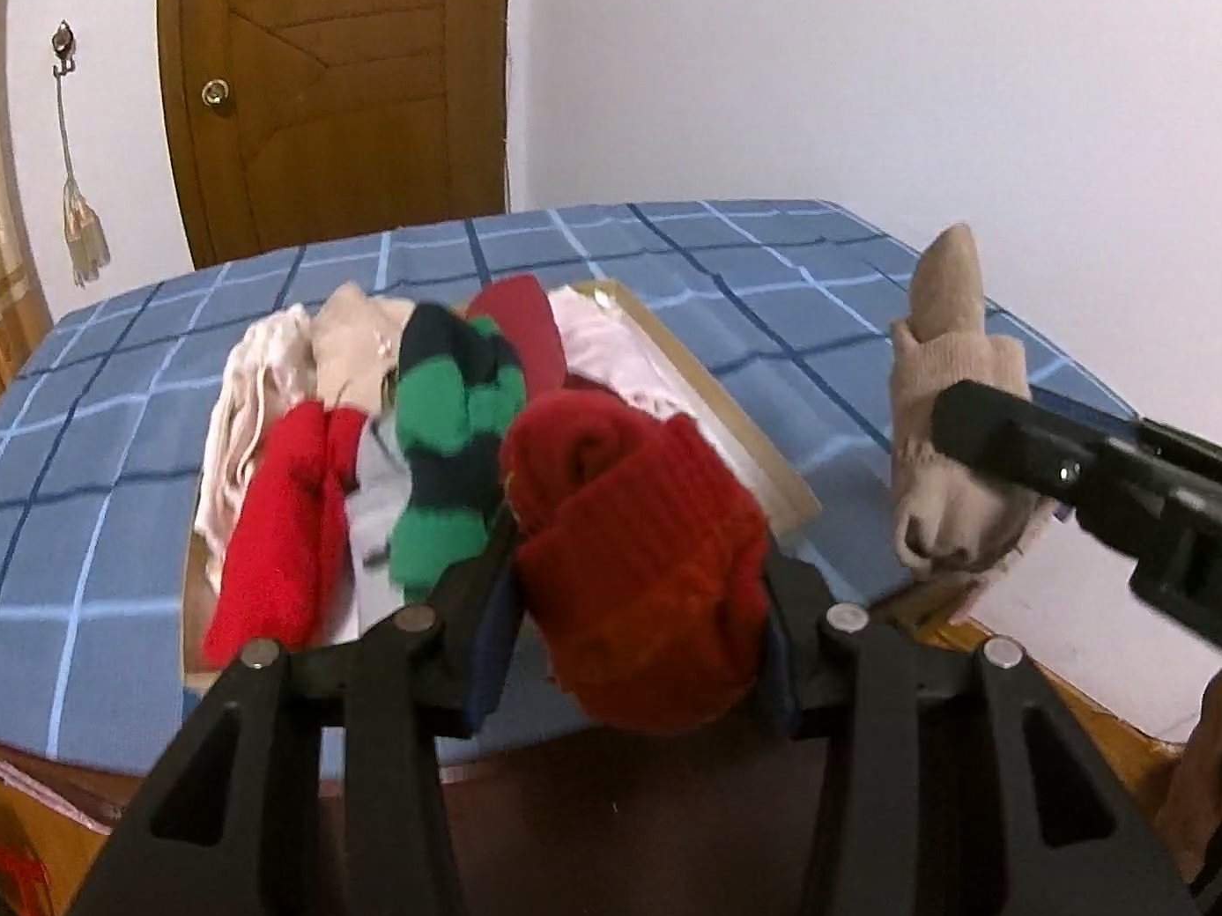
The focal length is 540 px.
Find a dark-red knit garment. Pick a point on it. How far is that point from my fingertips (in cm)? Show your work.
Where the fingertips would meet: pixel (631, 521), depth ≈ 13.1 cm
Dark-red knit garment: pixel (638, 558), depth ≈ 9.0 cm
Forward = object depth − fingertip depth = 9.0 − 13.1 = -4.1 cm
Right of the fingertips ≈ 0.1 cm
Down from the fingertips ≈ -0.4 cm
Distance = √(forward² + right² + down²) = √((-4.1)² + 0.1² + (-0.4)²) = 4.1 cm
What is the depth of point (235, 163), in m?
0.911
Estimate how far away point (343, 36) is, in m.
0.932
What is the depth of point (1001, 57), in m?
0.472
